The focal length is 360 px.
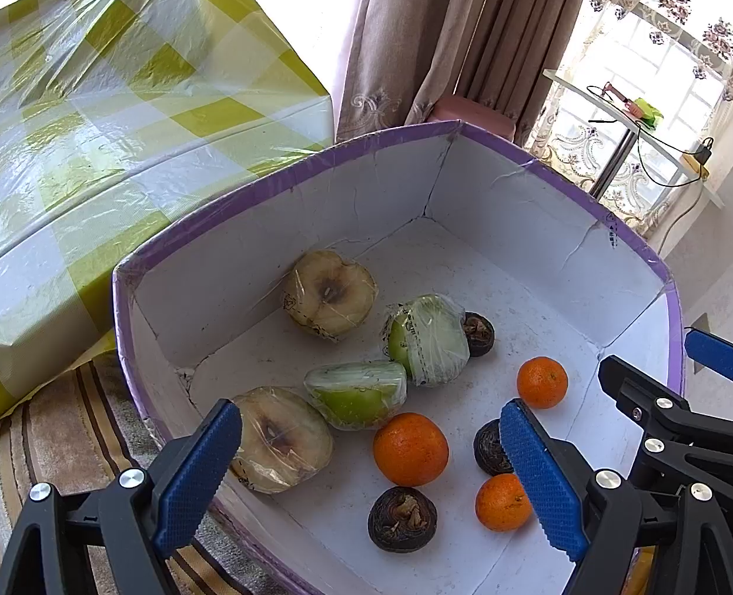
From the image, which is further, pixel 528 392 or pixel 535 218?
pixel 535 218

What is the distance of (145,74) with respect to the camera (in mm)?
252

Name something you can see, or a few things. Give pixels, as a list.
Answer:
- yellow checked package [46,155]

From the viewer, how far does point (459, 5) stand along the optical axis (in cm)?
71.4

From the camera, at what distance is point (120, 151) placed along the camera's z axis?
18.8 cm

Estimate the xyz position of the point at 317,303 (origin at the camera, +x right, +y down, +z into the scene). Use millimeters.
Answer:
(-33, 4, 247)

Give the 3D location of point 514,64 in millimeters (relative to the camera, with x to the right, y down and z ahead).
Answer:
(573, -924, 1126)

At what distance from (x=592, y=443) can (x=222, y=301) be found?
0.285m

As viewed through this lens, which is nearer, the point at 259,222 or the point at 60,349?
the point at 60,349

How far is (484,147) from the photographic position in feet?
0.970

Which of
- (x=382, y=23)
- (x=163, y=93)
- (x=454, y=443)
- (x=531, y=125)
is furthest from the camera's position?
(x=531, y=125)

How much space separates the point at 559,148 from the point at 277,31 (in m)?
1.667

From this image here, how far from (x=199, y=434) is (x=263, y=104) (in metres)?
0.257

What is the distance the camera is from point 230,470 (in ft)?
0.542

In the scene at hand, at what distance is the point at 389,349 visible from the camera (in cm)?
23.9

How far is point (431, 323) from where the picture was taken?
23.7 centimetres

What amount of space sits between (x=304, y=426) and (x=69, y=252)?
15.7 centimetres

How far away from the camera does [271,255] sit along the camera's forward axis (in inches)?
9.05
